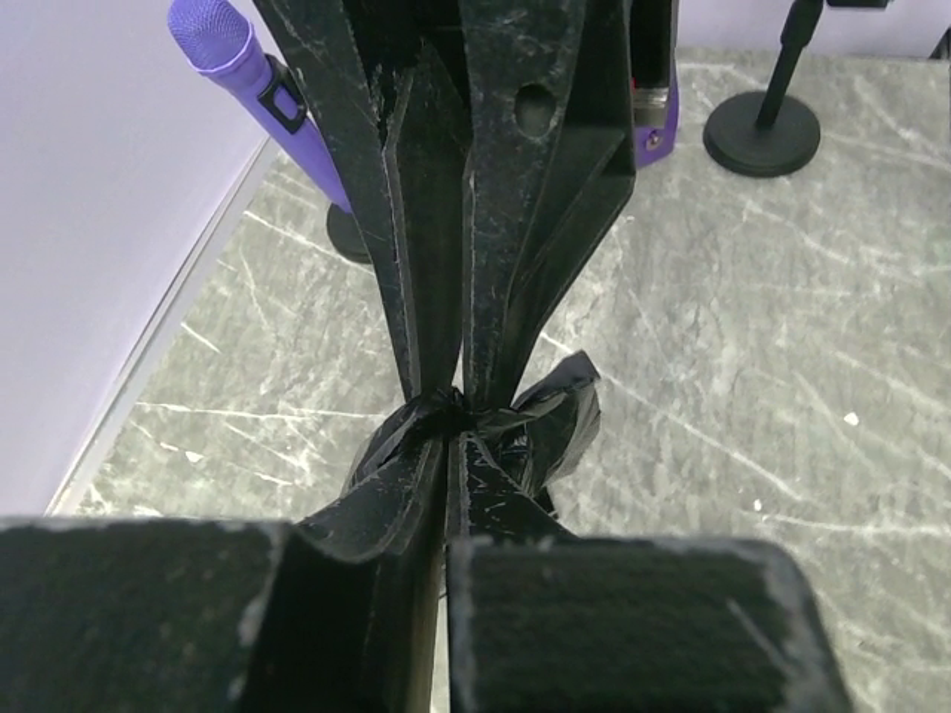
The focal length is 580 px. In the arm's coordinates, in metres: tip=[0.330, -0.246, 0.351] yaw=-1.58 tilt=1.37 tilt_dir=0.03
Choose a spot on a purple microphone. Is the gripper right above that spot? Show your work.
Purple microphone: at (213, 33)
Spot straight below the gripper: (549, 587)
Offset right in the picture ~ -0.178 m
Offset up in the picture ~ 0.299 m
Picture right, in the arm's axes = (cos(yaw), sin(yaw)) = (cos(-1.58), sin(-1.58)) = (-0.009, -1.000)
Picture up, in the arm's axes = (-sin(yaw), cos(yaw)) = (1.000, -0.009)
Move = offset right * picture right + offset up * picture up = -0.178 * (-0.009, -1.000) + 0.299 * (1.000, -0.009) = (0.301, 0.175) m
Goal = tip + move = (0.330, -0.246) + (0.301, 0.175) = (0.631, -0.071) m
Distance to move = sqrt(0.301**2 + 0.175**2) = 0.348 m
Lined up (within 0.02 m)? 0.348 >= 0.02, so no
